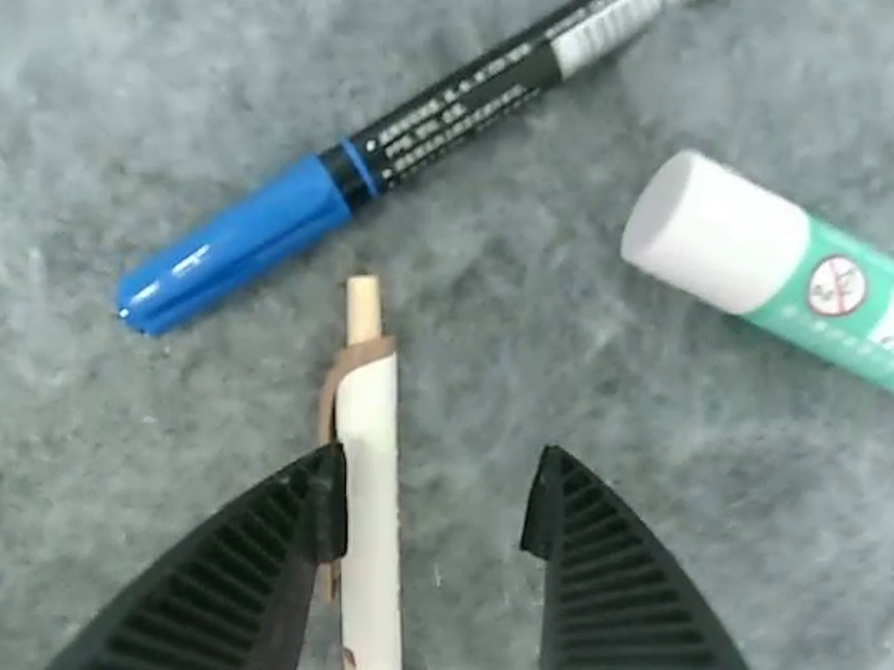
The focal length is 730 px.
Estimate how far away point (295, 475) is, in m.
0.119
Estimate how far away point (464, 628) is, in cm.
14.1
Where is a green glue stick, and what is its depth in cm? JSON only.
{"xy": [709, 233], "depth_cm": 11.4}
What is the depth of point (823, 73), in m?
0.128
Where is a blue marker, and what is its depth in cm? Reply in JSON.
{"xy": [322, 189], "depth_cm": 11.7}
